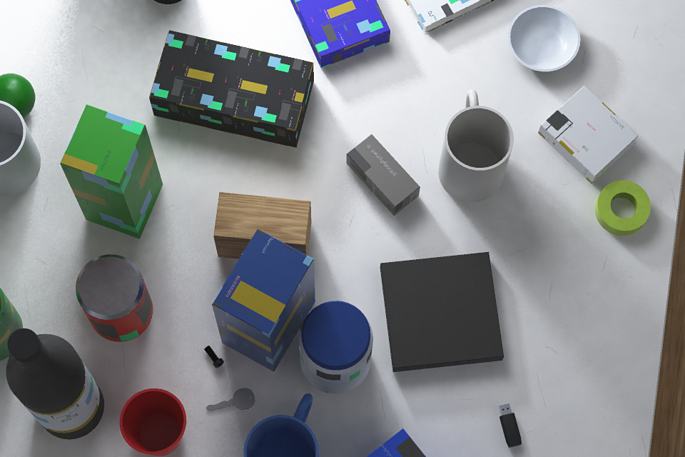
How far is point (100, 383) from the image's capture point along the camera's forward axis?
1.85 m

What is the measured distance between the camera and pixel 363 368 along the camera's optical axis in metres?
1.78

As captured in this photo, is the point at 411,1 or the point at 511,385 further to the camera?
the point at 411,1

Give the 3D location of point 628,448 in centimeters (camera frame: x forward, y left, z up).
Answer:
(183.2, -32.2, -24.7)

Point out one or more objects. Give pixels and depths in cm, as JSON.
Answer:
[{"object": "bottle", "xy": [53, 383], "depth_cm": 163.2}]

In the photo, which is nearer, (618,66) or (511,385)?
(511,385)

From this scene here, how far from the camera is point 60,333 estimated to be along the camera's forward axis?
1867mm

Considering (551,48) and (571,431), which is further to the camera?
(551,48)

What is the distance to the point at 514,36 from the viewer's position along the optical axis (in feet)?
6.46

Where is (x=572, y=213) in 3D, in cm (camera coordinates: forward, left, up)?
(191.6, -27.1, 1.8)

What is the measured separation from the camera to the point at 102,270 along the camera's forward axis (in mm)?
1775

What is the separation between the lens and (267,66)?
1.91m

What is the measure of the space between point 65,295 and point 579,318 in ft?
1.95

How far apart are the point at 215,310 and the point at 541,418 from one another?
0.40m

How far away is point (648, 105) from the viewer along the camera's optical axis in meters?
1.96

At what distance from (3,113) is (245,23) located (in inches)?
12.43

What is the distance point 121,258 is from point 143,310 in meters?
0.07

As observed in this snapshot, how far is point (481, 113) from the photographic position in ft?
6.07
